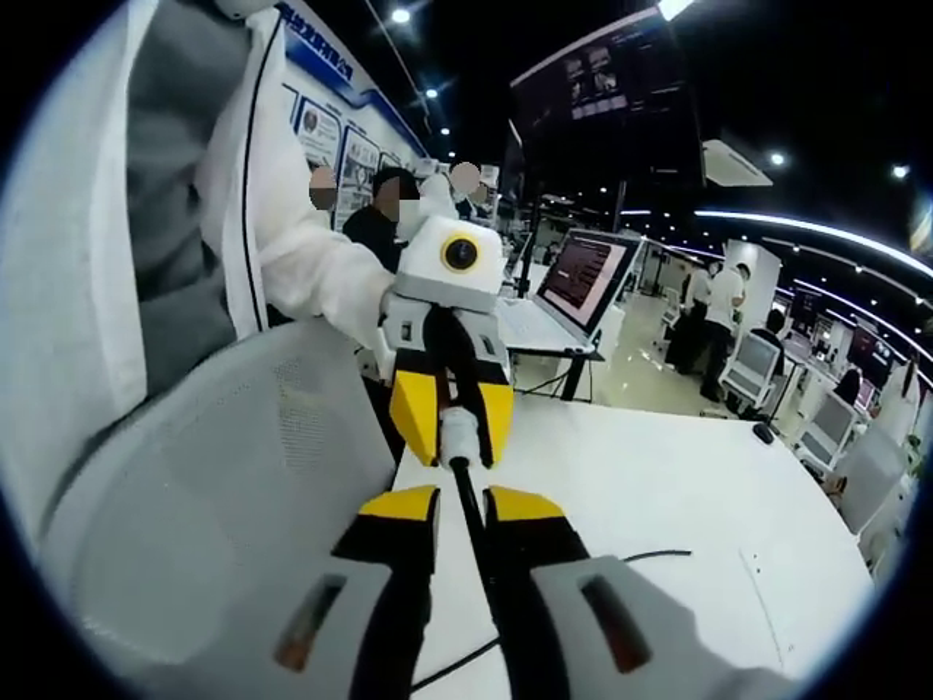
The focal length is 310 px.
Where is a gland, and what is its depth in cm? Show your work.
Location: (455, 432)
Opposite edges: (441, 438), (477, 434)
Apparent span = √((477 - 441)² + (438 - 434)²) = 36 px
Actual span ≈ 1.7 cm
Distance from the camera = focal length · actual span / apparent span = 310 · 1.7 / 36 = 14.6 cm
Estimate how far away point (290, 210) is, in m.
0.273
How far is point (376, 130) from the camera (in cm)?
247.8
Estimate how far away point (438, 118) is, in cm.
318.7
